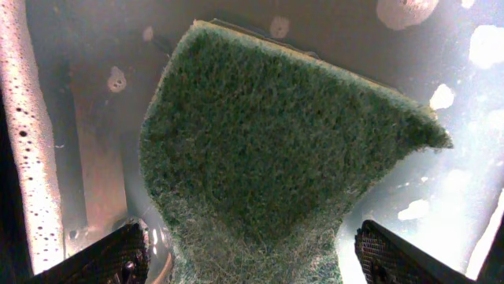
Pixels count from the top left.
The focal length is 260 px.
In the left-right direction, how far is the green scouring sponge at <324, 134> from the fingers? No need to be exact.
To line the gripper up with the green scouring sponge at <324, 134>, it needs to move 0.02 metres right.
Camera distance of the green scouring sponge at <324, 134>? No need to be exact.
The green scouring sponge at <324, 134> lies at roughly 0.08 metres from the camera.
